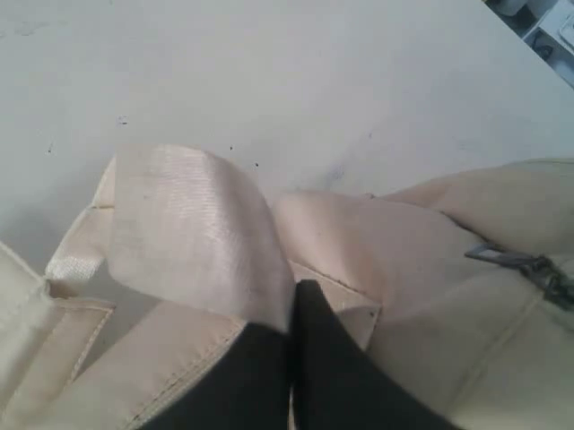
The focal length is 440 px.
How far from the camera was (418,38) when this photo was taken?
52.2cm

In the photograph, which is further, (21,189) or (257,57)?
(257,57)

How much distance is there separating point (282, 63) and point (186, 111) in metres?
0.117

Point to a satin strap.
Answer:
[193,234]

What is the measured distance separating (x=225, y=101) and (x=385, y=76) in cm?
18.5

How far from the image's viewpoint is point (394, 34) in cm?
50.9

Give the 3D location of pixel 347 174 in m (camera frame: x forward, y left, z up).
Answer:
(0.390, -0.055, 0.018)

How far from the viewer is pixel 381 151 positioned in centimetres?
41.7

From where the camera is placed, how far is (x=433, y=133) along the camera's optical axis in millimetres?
452

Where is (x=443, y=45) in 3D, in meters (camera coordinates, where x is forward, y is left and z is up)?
(0.531, -0.188, 0.179)

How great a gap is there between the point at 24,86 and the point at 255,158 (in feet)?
0.582

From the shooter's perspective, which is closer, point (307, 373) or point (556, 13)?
point (307, 373)

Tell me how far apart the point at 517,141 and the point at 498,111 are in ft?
0.137

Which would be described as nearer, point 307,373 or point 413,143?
point 307,373

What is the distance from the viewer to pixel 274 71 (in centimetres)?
42.1

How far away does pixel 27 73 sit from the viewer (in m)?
0.333

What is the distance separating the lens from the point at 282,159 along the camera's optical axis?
1.227ft

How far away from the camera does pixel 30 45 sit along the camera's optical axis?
0.345m
